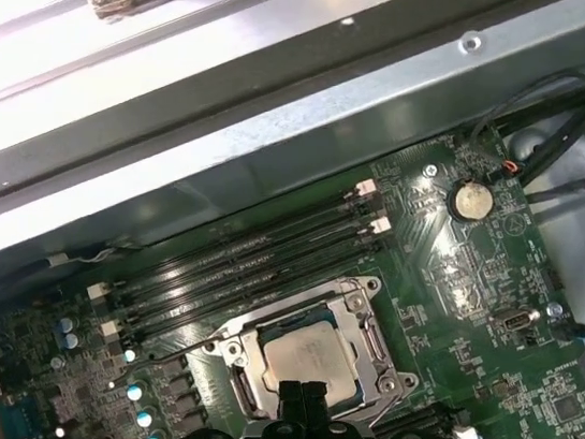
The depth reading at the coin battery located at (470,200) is 231 mm.
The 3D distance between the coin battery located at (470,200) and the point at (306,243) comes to 90 mm.
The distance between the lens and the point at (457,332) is 232 mm.
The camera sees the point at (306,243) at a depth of 231 mm.
